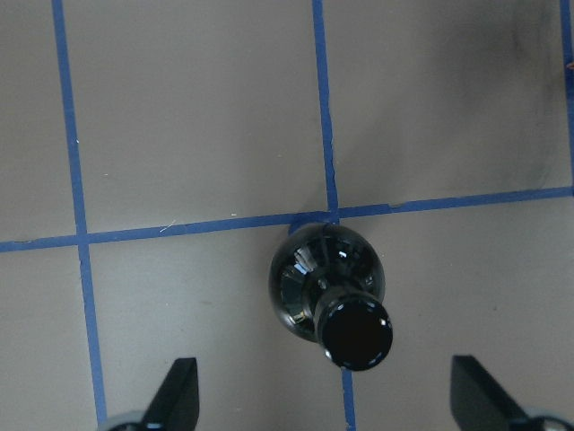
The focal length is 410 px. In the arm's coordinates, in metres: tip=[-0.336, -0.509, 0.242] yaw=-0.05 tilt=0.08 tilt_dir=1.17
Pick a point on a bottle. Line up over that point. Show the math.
Bottle: at (326, 274)
Going straight down, the gripper lands at: (308, 316)
Gap right in the picture ≈ 0.009 m
Gap up in the picture ≈ 0.025 m
Picture right, in the arm's axes = (cos(yaw), sin(yaw)) = (cos(-0.05), sin(-0.05)) = (0.999, -0.050)
Picture up, in the arm's axes = (-sin(yaw), cos(yaw)) = (0.050, 0.999)
Move = gap right × picture right + gap up × picture up = 0.009 × (0.999, -0.050) + 0.025 × (0.050, 0.999) = (0.010, 0.025) m
New position = tip + move = (-0.336, -0.509) + (0.010, 0.025) = (-0.326, -0.484) m
Distance to move = √(0.010² + 0.025²) = 0.027 m
Lined up before moving (within 0.02 m)? 0.027 ≥ 0.02, so no
